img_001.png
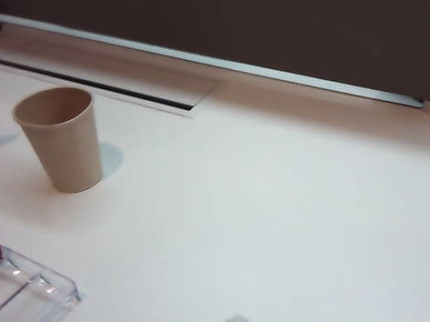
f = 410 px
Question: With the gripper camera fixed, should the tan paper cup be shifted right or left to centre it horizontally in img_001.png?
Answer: Right

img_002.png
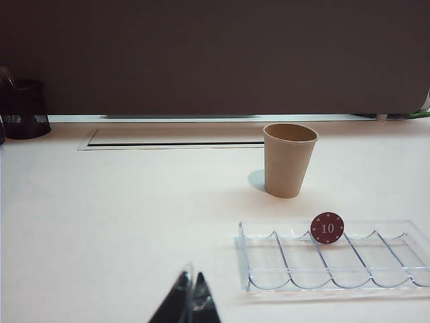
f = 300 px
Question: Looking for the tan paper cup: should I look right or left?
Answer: Right

